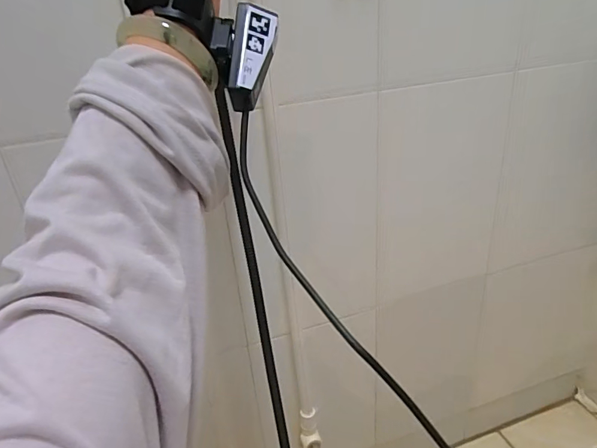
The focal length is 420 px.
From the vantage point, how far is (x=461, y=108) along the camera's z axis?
716 mm

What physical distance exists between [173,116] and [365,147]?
18.79 inches

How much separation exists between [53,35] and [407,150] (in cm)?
54.8

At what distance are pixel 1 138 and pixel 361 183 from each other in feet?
1.651

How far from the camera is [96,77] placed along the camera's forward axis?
234mm

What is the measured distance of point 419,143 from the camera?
721mm

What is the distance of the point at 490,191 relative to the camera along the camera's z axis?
0.798m

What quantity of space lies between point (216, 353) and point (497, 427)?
87.5 cm

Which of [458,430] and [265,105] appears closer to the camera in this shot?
[265,105]

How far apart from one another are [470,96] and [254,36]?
52.8cm

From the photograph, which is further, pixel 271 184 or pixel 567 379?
pixel 567 379

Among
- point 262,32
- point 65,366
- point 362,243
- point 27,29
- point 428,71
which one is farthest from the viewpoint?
point 362,243

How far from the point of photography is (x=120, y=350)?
0.169m

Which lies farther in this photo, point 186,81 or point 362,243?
point 362,243

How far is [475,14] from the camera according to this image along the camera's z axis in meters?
0.643

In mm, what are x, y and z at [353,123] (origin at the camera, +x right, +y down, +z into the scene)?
(86, -156, 658)

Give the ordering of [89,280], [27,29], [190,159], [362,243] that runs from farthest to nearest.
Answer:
1. [362,243]
2. [27,29]
3. [190,159]
4. [89,280]

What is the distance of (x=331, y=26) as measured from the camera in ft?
1.925

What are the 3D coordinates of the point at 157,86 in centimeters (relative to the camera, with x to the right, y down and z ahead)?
(-7.9, -7.7, 23.7)

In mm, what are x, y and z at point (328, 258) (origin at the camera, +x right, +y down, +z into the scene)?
(50, 59, 720)

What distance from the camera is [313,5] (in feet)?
1.852

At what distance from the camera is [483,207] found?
2.642 ft

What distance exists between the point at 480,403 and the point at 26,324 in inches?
46.75
